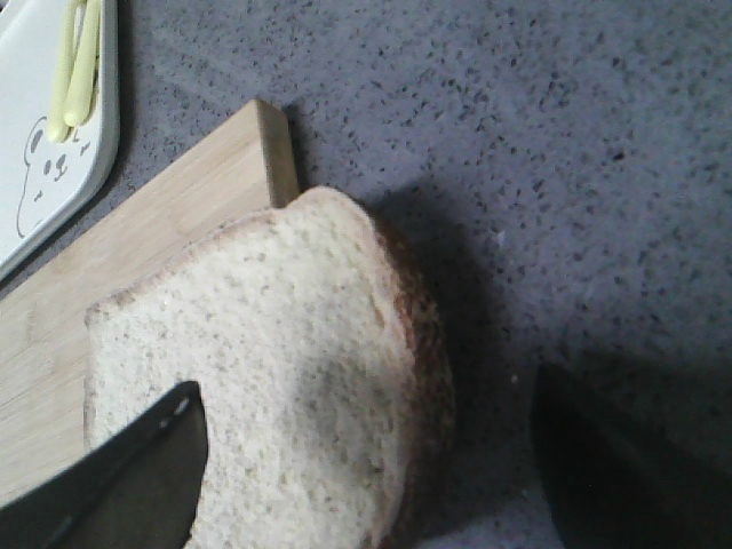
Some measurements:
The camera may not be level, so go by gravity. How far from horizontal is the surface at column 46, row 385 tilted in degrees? 1°
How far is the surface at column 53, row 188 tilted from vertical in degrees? 89°
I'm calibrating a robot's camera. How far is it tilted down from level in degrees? 50°
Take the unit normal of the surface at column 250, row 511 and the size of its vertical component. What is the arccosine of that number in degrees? 2°
